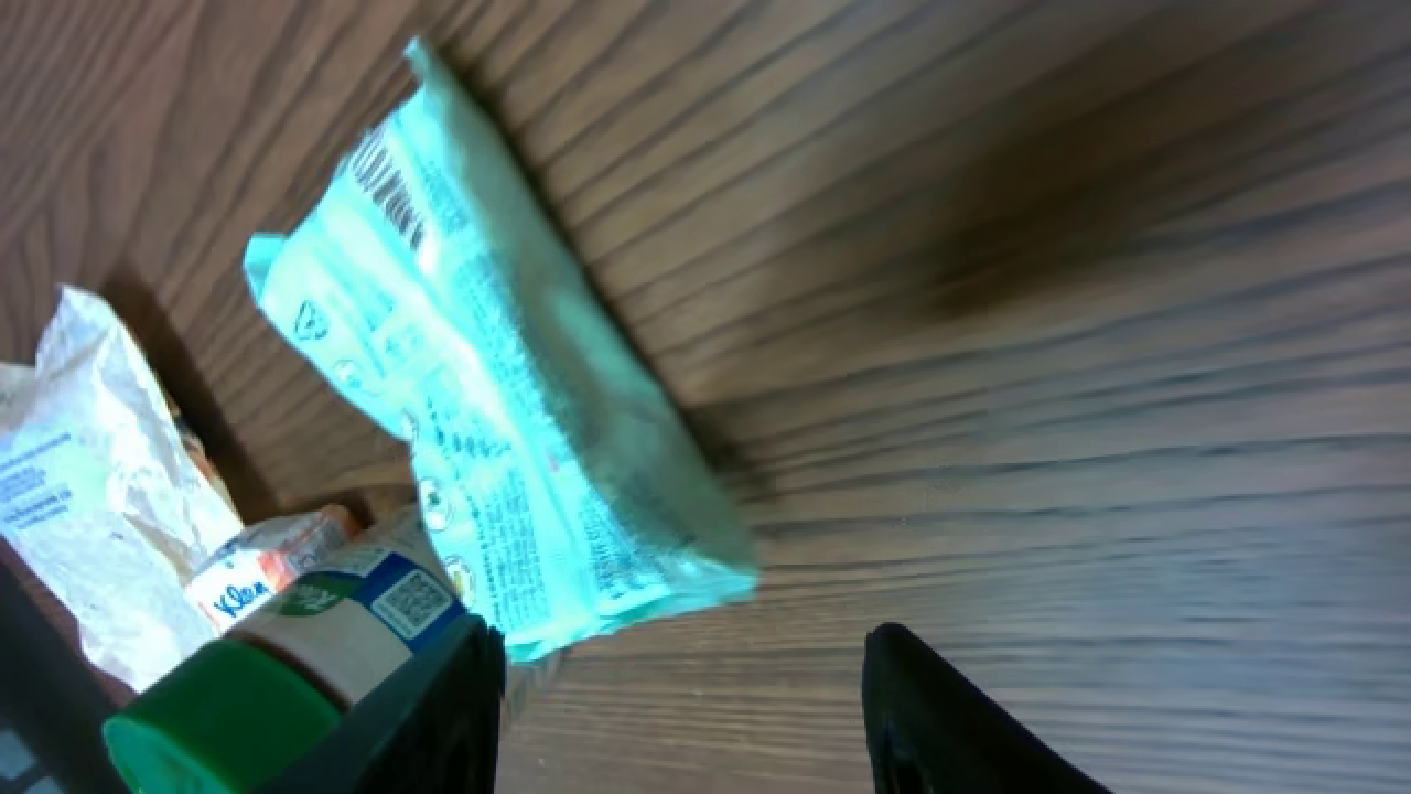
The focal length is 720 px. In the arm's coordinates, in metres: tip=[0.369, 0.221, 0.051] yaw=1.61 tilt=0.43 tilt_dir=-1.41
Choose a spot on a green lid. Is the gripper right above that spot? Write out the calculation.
Green lid: at (212, 731)
Where the gripper would land: (825, 444)
Offset right in the picture ≈ -0.094 m
Offset up in the picture ≈ -0.044 m
Picture right, in the arm's axes = (cos(yaw), sin(yaw)) = (cos(1.61), sin(1.61)) = (-0.039, 0.999)
Picture up, in the arm's axes = (-sin(yaw), cos(yaw)) = (-0.999, -0.039)
Move = offset right × picture right + offset up × picture up = -0.094 × (-0.039, 0.999) + (-0.044) × (-0.999, -0.039) = (0.048, -0.092) m
Goal = tip + move = (0.369, 0.221) + (0.048, -0.092) = (0.417, 0.129) m
Distance to move = √(0.048² + (-0.092)²) = 0.104 m
Lined up (within 0.02 m)? 0.104 ≥ 0.02, so no
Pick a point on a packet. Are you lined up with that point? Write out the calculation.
Packet: at (424, 290)
Where the gripper would land: (825, 444)
Offset right in the picture ≈ -0.077 m
Offset up in the picture ≈ 0.028 m
Picture right, in the arm's axes = (cos(yaw), sin(yaw)) = (cos(1.61), sin(1.61)) = (-0.039, 0.999)
Picture up, in the arm's axes = (-sin(yaw), cos(yaw)) = (-0.999, -0.039)
Move = offset right × picture right + offset up × picture up = -0.077 × (-0.039, 0.999) + 0.028 × (-0.999, -0.039) = (-0.025, -0.078) m
Goal = tip + move = (0.369, 0.221) + (-0.025, -0.078) = (0.344, 0.143) m
Distance to move = √((-0.025)² + (-0.078)²) = 0.082 m
Lined up (within 0.02 m)? 0.082 ≥ 0.02, so no
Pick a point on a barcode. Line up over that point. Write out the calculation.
Barcode: at (413, 603)
Where the gripper would land: (825, 444)
Offset right in the picture ≈ -0.086 m
Offset up in the picture ≈ -0.047 m
Picture right, in the arm's axes = (cos(yaw), sin(yaw)) = (cos(1.61), sin(1.61)) = (-0.039, 0.999)
Picture up, in the arm's axes = (-sin(yaw), cos(yaw)) = (-0.999, -0.039)
Move = offset right × picture right + offset up × picture up = -0.086 × (-0.039, 0.999) + (-0.047) × (-0.999, -0.039) = (0.050, -0.084) m
Goal = tip + move = (0.369, 0.221) + (0.050, -0.084) = (0.419, 0.137) m
Distance to move = √(0.050² + (-0.084)²) = 0.098 m
Lined up to begin with (within 0.02 m)? 0.098 ≥ 0.02, so no
